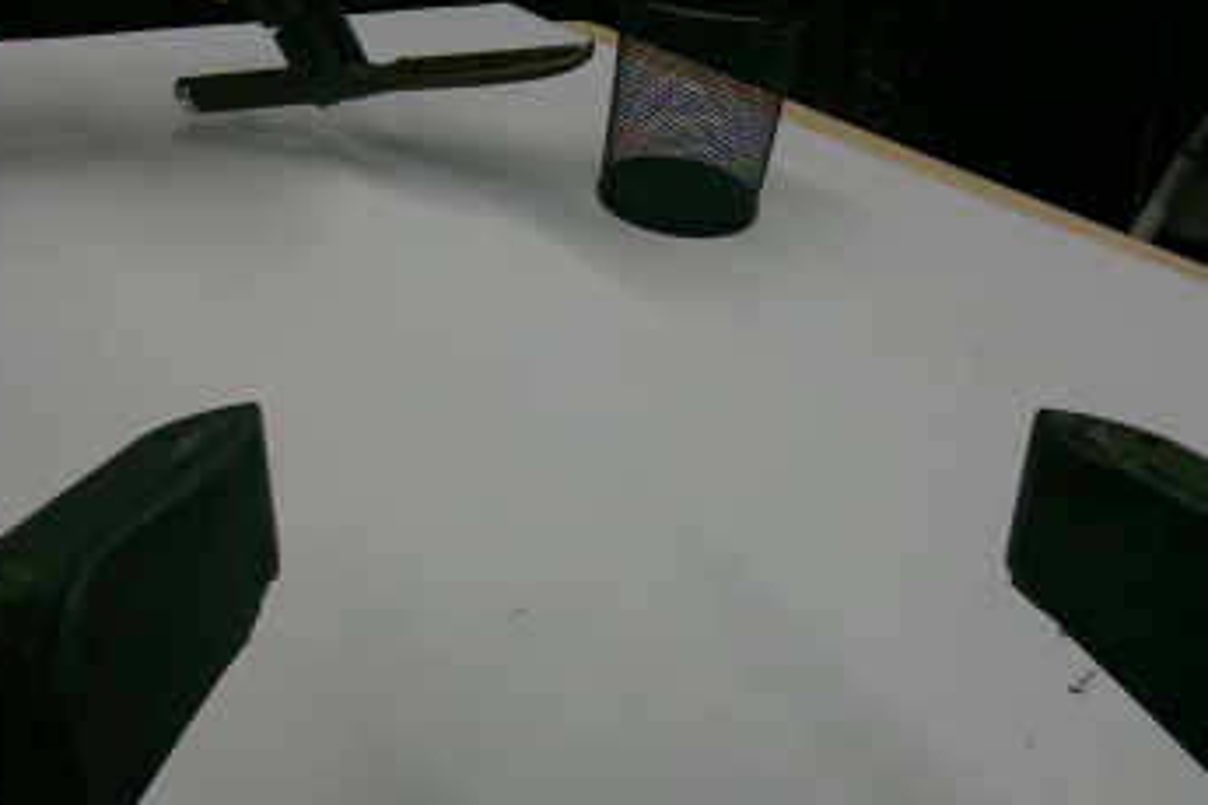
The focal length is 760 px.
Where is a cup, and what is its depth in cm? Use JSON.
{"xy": [709, 26], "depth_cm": 30.6}
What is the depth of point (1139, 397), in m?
0.290
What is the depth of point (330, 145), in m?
0.407
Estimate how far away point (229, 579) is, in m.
0.075
